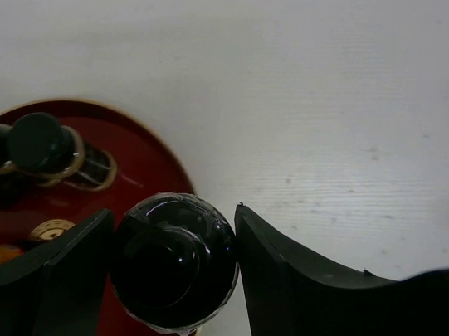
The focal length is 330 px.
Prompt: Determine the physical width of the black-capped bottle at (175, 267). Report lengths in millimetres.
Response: 52 mm

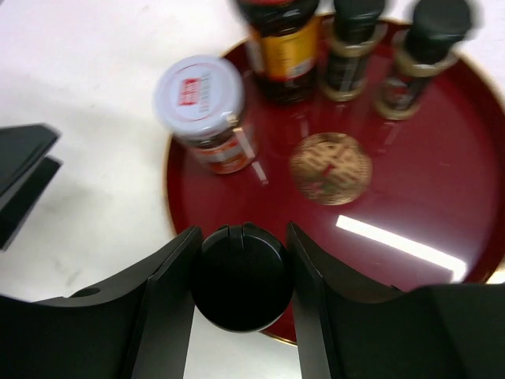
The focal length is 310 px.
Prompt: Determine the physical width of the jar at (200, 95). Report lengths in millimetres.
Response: 56 mm

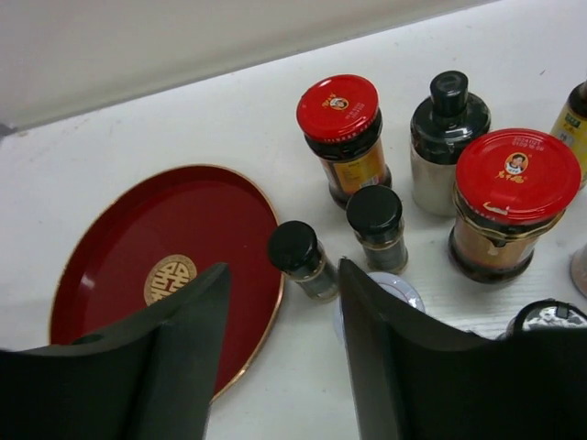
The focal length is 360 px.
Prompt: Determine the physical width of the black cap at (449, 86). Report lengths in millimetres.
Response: 23 mm

